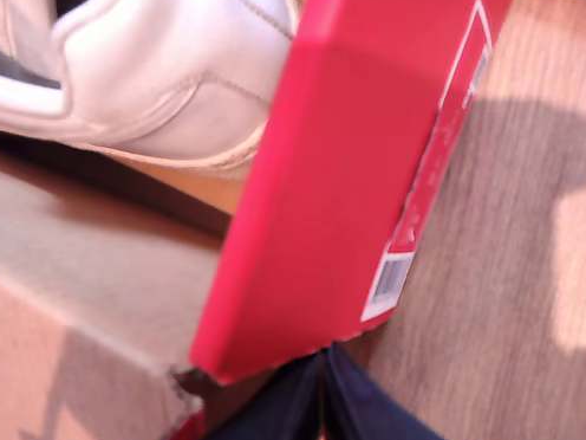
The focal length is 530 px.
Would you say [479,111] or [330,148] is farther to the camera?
[479,111]

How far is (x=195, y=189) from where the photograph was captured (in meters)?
0.217

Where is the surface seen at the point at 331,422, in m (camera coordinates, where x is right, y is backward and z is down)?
(0.008, -0.107, 0.041)

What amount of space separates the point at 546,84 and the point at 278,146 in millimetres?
125

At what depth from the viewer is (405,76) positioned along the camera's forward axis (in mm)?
114

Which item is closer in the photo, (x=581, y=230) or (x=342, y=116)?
(x=342, y=116)

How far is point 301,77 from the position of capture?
0.083 m

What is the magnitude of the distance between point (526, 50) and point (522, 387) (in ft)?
0.357

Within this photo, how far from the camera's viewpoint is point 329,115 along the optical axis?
0.090m

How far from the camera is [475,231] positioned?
0.177m

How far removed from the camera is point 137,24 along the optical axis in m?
0.104

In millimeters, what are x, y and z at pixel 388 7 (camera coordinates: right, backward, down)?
(17, -96, -37)

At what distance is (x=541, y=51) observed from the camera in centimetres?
17.3

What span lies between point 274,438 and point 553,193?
0.127 metres

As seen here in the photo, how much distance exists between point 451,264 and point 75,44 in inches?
5.12

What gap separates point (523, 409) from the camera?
0.544ft

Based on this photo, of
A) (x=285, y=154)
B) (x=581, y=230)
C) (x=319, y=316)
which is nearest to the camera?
(x=285, y=154)

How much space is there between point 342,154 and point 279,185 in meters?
0.020

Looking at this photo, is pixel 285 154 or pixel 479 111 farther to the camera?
pixel 479 111

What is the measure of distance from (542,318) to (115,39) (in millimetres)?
144

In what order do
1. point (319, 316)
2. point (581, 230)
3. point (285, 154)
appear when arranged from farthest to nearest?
1. point (581, 230)
2. point (319, 316)
3. point (285, 154)

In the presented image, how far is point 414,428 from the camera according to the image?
0.086 metres

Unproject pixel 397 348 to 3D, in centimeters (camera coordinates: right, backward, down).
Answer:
(3.7, -18.5, 4.5)
